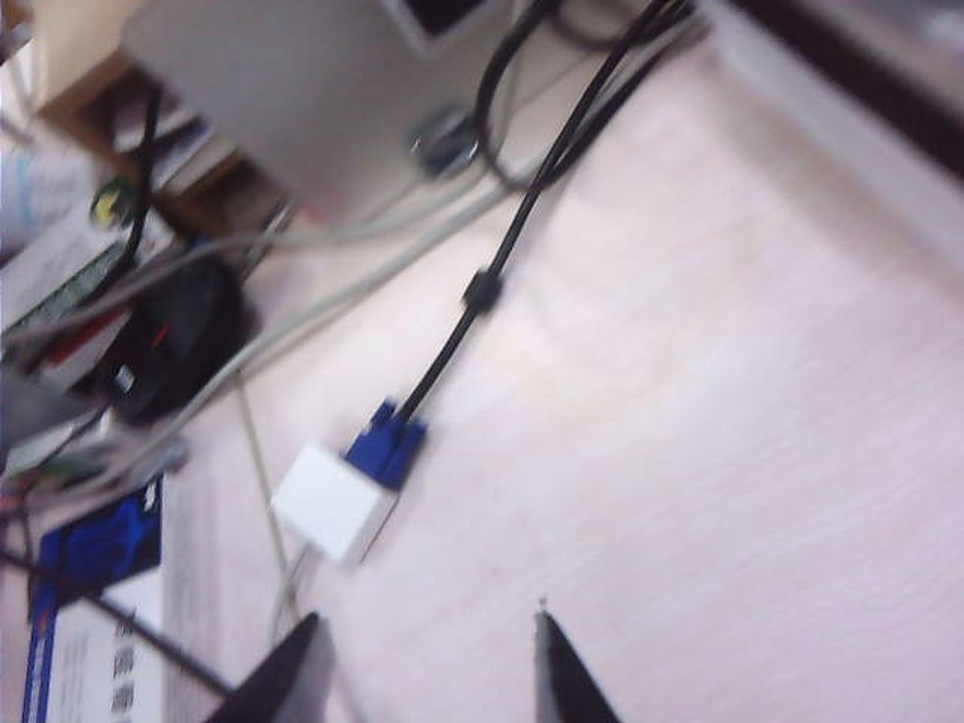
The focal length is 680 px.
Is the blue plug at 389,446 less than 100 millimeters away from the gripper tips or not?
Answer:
nope
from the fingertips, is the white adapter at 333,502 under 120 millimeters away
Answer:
nope
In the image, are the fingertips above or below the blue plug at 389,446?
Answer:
below
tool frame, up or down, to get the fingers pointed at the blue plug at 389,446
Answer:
down
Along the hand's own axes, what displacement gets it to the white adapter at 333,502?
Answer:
69 millimeters left / 137 millimeters down / 188 millimeters forward
